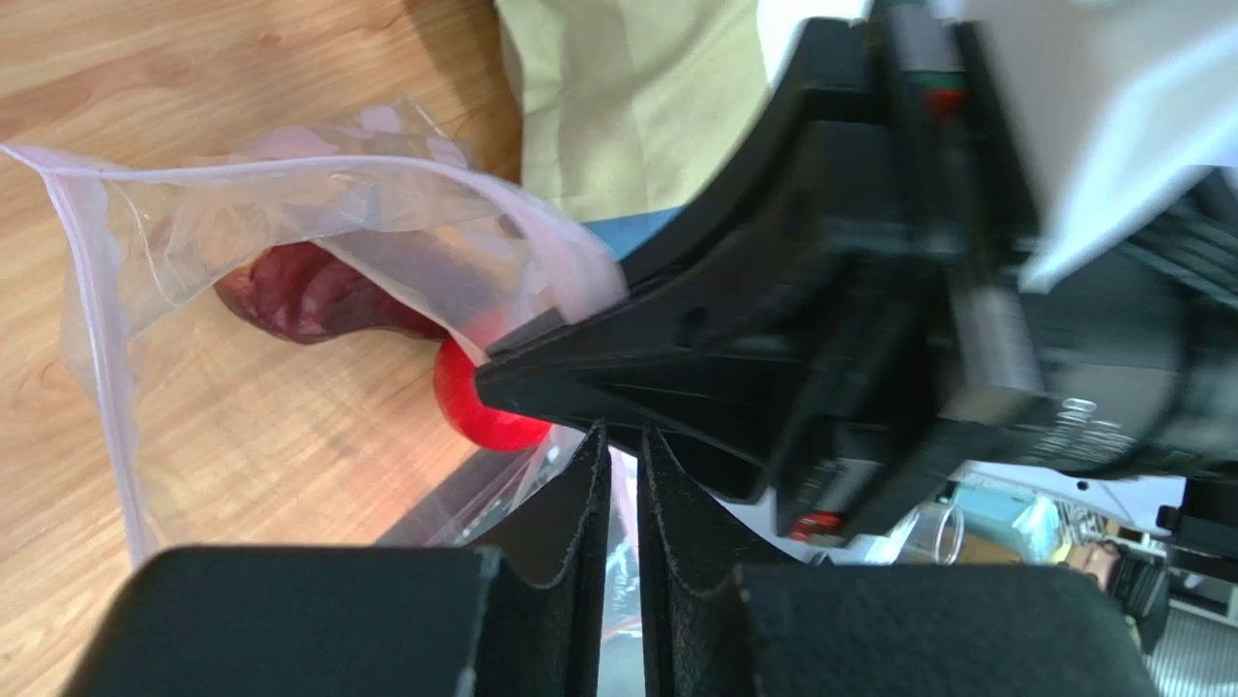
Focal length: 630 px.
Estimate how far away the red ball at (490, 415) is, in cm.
35.3
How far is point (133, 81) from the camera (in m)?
0.28
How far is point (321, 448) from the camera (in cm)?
35.4
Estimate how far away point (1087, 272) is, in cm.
10.3
